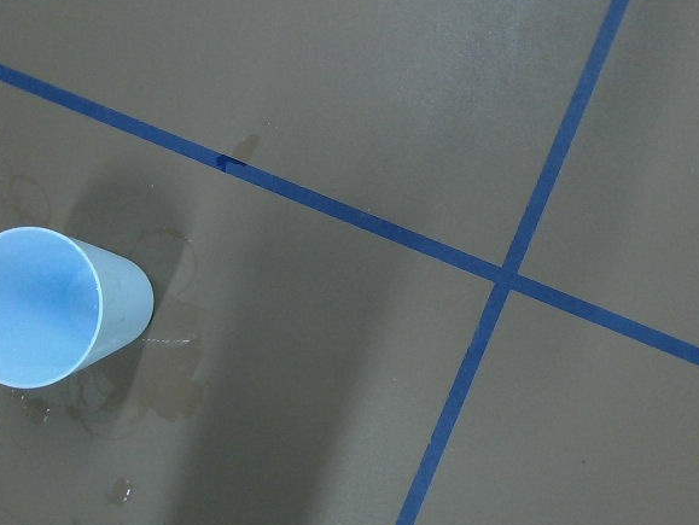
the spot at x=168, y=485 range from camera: 34.5 cm
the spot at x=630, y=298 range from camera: 33.0 cm
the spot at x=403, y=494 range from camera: 33.5 cm
